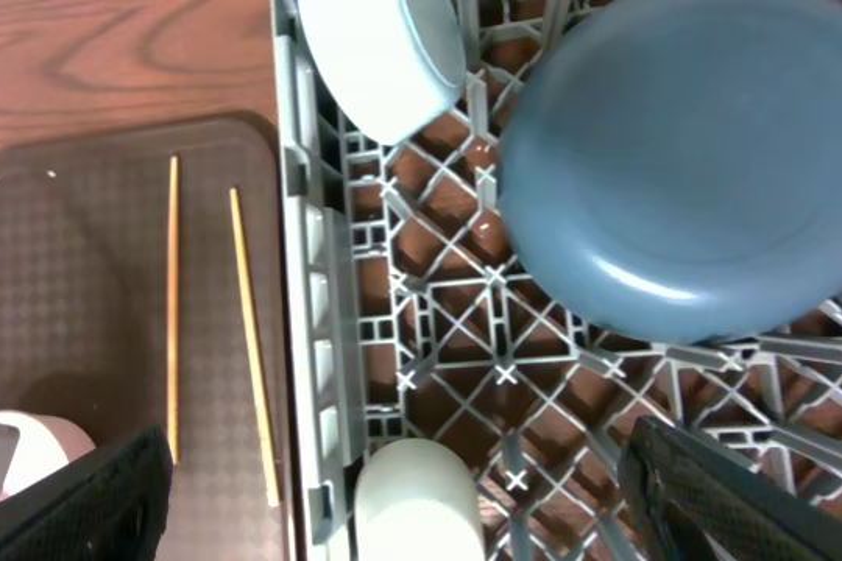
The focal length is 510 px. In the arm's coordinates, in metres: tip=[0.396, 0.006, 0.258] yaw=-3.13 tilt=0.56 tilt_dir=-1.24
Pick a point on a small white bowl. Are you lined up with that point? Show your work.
Small white bowl: pixel (387, 53)
Spot straight below the gripper: (462, 366)
Offset right in the image ≈ -0.029 m
Offset up in the image ≈ 0.160 m
Image right, in the arm's axes = (cos(yaw), sin(yaw)) = (cos(-3.13), sin(-3.13)) = (-1.000, -0.012)
Image up, in the arm's axes = (-sin(yaw), cos(yaw)) = (0.012, -1.000)
Move = offset right × image right + offset up × image up = -0.029 × (-1.000, -0.012) + 0.160 × (0.012, -1.000) = (0.031, -0.160) m
Goal = tip + move = (0.396, 0.006) + (0.031, -0.160) = (0.427, -0.154) m
Length of the move = √(0.031² + (-0.160)²) = 0.163 m
Lined up (within 0.02 m)? 0.163 ≥ 0.02, so no
